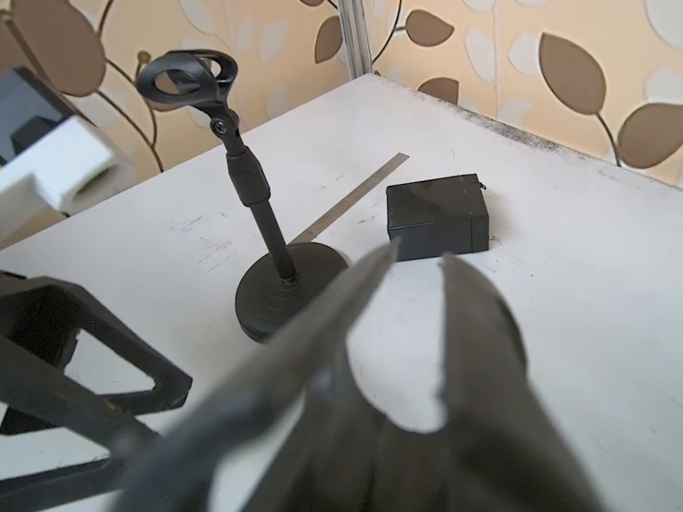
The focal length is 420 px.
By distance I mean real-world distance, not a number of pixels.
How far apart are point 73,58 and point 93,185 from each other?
1.683 ft

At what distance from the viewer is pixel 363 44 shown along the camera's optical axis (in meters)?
0.756

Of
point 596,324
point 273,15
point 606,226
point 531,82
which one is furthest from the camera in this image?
point 273,15

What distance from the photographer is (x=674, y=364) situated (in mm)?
295

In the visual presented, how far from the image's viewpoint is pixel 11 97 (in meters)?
0.175

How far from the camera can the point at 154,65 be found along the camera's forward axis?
283 millimetres

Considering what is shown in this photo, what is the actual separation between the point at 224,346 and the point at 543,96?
1.570 feet

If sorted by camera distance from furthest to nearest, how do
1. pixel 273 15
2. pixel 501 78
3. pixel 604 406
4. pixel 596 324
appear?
pixel 273 15 > pixel 501 78 > pixel 596 324 > pixel 604 406

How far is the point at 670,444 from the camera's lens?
0.857 feet

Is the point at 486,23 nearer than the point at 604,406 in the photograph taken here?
No

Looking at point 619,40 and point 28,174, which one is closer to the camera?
point 28,174

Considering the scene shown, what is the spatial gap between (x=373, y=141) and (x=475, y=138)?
0.487 ft

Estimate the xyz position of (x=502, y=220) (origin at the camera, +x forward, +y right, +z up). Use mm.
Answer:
(439, 182, 38)

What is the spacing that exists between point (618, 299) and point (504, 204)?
6.18 inches

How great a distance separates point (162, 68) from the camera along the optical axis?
0.281 metres

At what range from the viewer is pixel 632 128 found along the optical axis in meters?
0.442

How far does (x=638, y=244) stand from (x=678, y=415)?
166mm

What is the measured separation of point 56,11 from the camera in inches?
21.61

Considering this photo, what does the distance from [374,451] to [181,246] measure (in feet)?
1.121

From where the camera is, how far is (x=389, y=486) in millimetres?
79

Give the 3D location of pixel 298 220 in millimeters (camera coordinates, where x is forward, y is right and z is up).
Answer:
(513, -47, 42)

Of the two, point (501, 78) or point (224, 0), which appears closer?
point (501, 78)

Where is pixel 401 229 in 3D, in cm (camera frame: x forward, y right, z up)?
(40.5, 6.2, 2.6)
